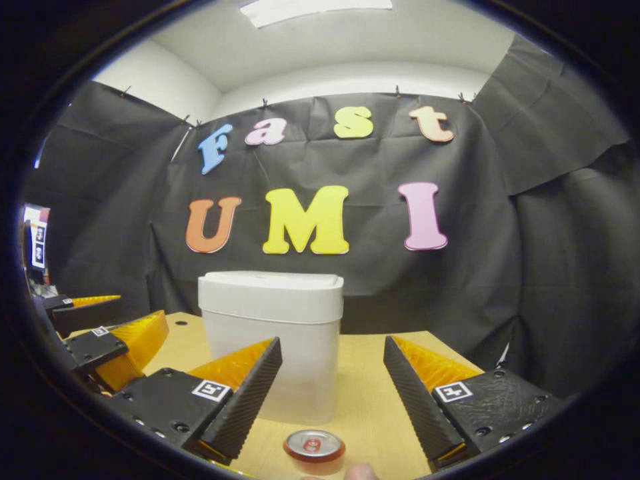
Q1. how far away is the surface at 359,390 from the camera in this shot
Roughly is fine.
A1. Somewhere near 35 centimetres.

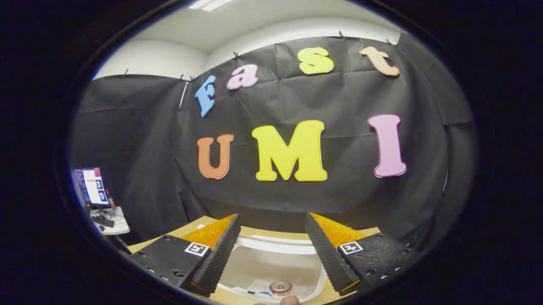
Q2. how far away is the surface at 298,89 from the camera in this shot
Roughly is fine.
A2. Somewhere near 58 centimetres.

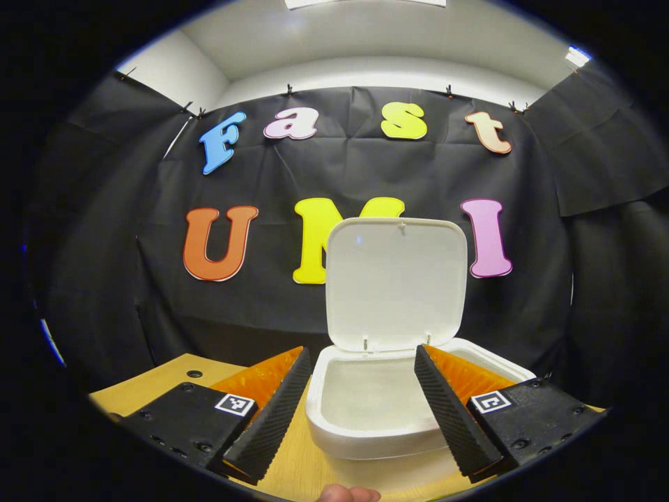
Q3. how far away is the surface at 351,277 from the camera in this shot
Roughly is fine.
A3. Somewhere near 26 centimetres.

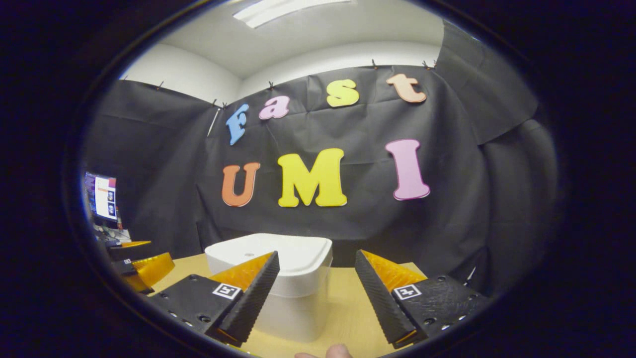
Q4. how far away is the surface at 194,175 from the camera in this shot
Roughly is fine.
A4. Somewhere near 93 centimetres.

